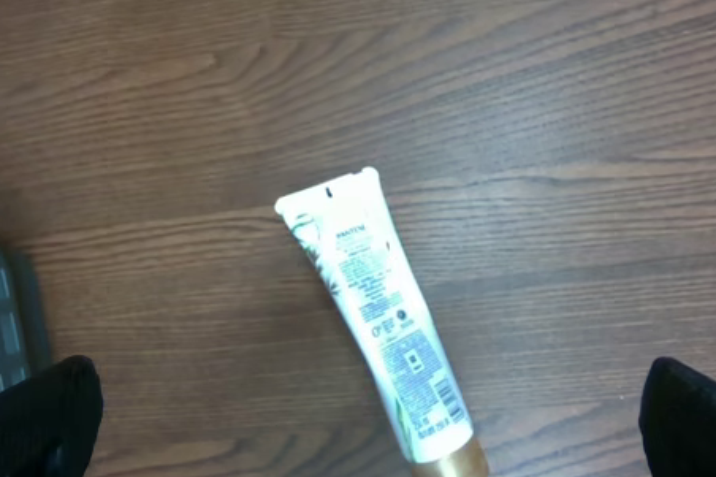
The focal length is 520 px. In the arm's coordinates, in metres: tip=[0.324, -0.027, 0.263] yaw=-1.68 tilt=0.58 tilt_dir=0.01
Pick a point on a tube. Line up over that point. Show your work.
Tube: at (338, 219)
Where the gripper would land: (392, 300)
Offset right in the image ≈ -0.037 m
Offset up in the image ≈ 0.053 m
Image right, in the arm's axes = (cos(yaw), sin(yaw)) = (cos(-1.68), sin(-1.68)) = (-0.109, -0.994)
Image up, in the arm's axes = (-sin(yaw), cos(yaw)) = (0.994, -0.109)
Move = offset right · image right + offset up · image up = -0.037 · (-0.109, -0.994) + 0.053 · (0.994, -0.109) = (0.057, 0.031) m
New position = tip + move = (0.324, -0.027) + (0.057, 0.031) = (0.381, 0.004) m
Length of the move = √(0.057² + 0.031²) = 0.065 m
Already lined up (within 0.02 m)? 0.065 ≥ 0.02, so no
